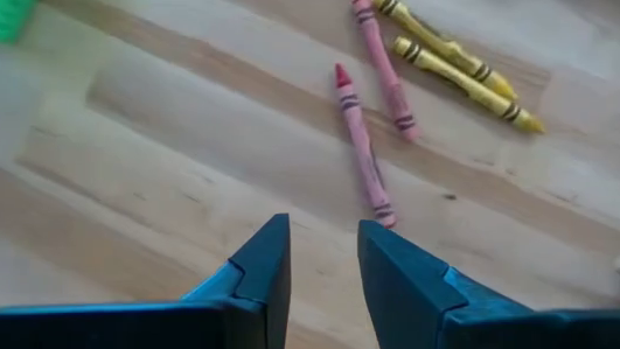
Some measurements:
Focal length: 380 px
distance camera the spot at pixel column 225, row 245
In meters, please.
0.213 metres
Give the 3D distance separating the spot at pixel column 507, row 250 and the spot at pixel column 385, row 314. In meters, please.
0.155 metres
How far is it from the spot at pixel column 229, row 321 over to the spot at pixel column 150, row 348? In meters, please.
0.008 metres
Between the spot at pixel column 225, row 245 and the spot at pixel column 141, row 68, what's the distance? In meters, please.
0.111 metres
What is the depth value of the spot at pixel column 150, row 348? In meters, please.
0.037 metres
From this vantage point, how far off is the spot at pixel column 385, row 314? In meters, please.
0.085 metres
